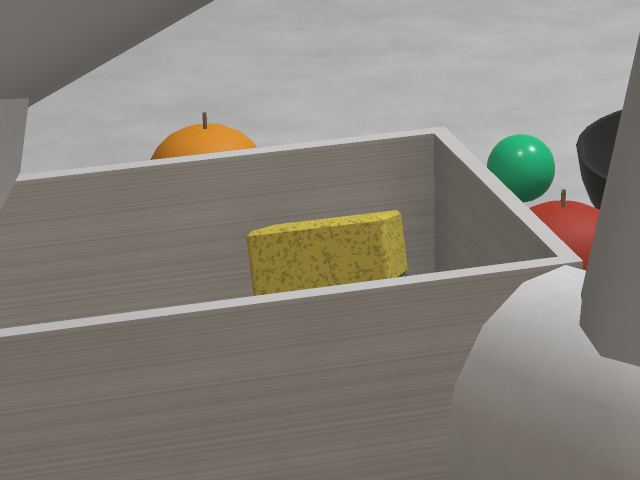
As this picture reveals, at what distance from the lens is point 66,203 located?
1.232 m

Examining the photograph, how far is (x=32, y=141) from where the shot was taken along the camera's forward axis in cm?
164.1

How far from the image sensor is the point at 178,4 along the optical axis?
2.619 feet

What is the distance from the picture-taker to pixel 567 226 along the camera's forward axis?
130.0cm

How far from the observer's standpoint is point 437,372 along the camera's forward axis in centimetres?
110.5

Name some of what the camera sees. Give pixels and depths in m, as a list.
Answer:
- sponge (327, 252): 1.130 m

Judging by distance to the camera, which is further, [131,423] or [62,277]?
[62,277]

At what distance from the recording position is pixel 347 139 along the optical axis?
126.8 cm

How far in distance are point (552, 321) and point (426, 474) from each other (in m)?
0.256

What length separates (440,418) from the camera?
1114 millimetres

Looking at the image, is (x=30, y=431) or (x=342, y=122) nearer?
(x=30, y=431)

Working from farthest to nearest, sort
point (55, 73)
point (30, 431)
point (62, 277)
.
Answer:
point (62, 277) → point (30, 431) → point (55, 73)

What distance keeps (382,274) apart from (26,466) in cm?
19.0

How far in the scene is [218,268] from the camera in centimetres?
126.8

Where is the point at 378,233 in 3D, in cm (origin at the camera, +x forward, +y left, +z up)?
(112.7, -2.7, 0.3)

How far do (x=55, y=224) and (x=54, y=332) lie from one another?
19.6cm

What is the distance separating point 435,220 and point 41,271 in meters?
0.213

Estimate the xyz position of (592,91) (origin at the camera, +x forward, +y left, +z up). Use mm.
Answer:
(1715, -194, 106)
